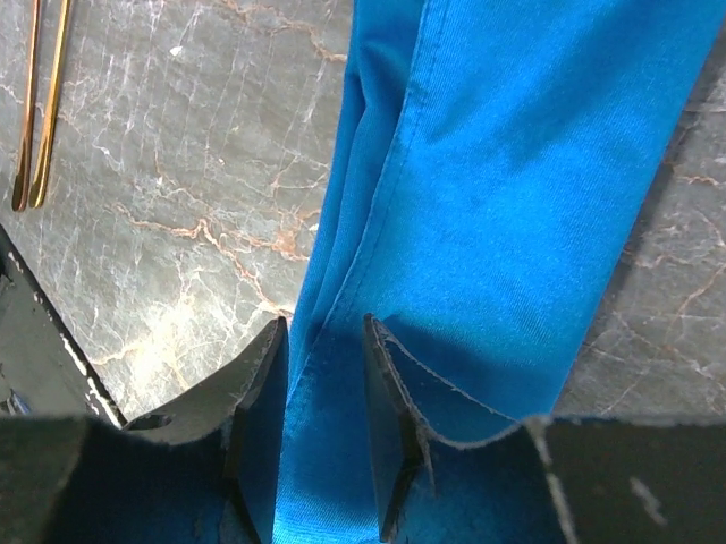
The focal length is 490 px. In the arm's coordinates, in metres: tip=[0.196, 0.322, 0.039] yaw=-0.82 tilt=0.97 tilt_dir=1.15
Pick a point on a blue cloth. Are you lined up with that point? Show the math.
Blue cloth: at (514, 99)
Going straight down, the gripper lands at: (332, 327)
Error right in the picture: about 0.052 m
Error up in the picture: about 0.065 m
Picture right, in the arm's axes = (cos(yaw), sin(yaw)) = (cos(-0.82), sin(-0.82)) = (0.682, -0.731)
Picture up, in the arm's axes = (-sin(yaw), cos(yaw)) = (0.731, 0.682)
Move = error right * picture right + error up * picture up = 0.052 * (0.682, -0.731) + 0.065 * (0.731, 0.682) = (0.083, 0.006) m
Goal = tip + move = (0.196, 0.322) + (0.083, 0.006) = (0.279, 0.328) m
Distance to move = sqrt(0.083^2 + 0.006^2) = 0.083 m
Lined up (within 0.02 m)? 0.083 >= 0.02, so no
